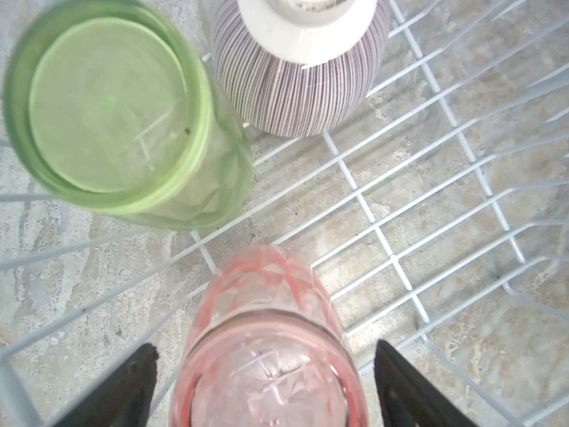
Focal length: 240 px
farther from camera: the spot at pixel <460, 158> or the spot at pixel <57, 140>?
The spot at pixel <460, 158>
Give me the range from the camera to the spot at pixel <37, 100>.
0.068m
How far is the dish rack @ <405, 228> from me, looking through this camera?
0.199m
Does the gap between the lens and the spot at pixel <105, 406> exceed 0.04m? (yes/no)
Yes
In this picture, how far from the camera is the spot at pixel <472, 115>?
0.207m
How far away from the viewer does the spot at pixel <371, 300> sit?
0.196m
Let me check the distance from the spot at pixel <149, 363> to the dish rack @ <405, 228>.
0.190m
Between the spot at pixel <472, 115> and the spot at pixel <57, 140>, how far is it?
0.263m
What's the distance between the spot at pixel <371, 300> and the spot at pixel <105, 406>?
0.180m
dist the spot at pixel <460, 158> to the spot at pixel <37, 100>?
0.255m
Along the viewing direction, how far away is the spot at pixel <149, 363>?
0.082m
